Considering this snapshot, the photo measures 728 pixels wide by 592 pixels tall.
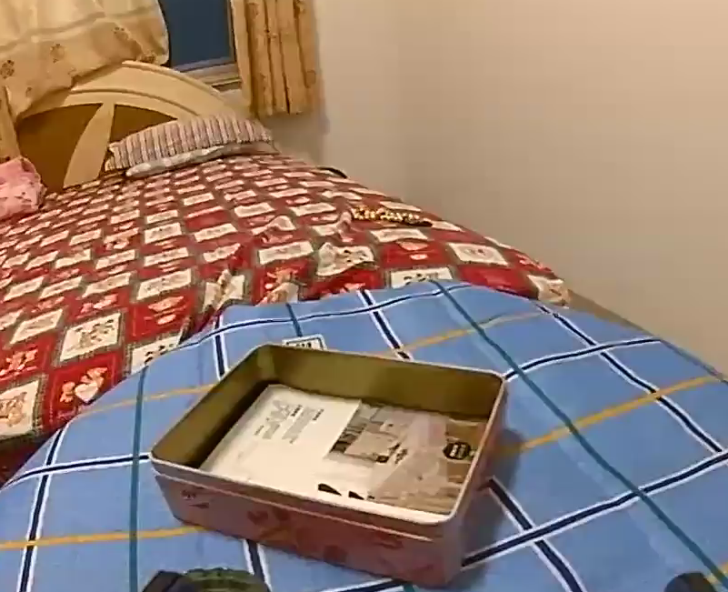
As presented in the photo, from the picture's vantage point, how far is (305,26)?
227.2cm

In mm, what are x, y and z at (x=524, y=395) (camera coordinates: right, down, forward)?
(123, 74, 408)

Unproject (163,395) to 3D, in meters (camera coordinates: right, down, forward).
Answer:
(-0.174, 0.078, 0.453)

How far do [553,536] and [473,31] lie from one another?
2037 mm

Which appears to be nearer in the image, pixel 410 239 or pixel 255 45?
pixel 410 239

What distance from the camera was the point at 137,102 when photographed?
2115mm

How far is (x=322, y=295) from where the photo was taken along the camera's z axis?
2.111ft

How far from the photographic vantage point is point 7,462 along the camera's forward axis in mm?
482

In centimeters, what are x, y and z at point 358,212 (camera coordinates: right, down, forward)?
(-1.1, -14.5, 96.0)

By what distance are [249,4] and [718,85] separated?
183.4cm

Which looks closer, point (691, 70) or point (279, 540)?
point (279, 540)

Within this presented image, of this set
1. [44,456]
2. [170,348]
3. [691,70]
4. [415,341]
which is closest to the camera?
[44,456]

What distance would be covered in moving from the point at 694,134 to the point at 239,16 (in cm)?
182.5

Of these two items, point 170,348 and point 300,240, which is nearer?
point 170,348

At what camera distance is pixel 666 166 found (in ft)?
4.242

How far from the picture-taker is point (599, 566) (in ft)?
0.825

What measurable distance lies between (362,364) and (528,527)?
0.566ft

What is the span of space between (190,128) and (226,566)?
2.014 metres

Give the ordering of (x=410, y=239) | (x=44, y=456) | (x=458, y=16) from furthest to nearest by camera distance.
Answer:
(x=458, y=16) > (x=410, y=239) > (x=44, y=456)

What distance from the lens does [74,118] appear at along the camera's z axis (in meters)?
2.025

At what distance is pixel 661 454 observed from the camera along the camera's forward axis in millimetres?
323

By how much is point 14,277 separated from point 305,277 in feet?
2.354

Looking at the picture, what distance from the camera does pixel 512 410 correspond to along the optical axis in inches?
15.57
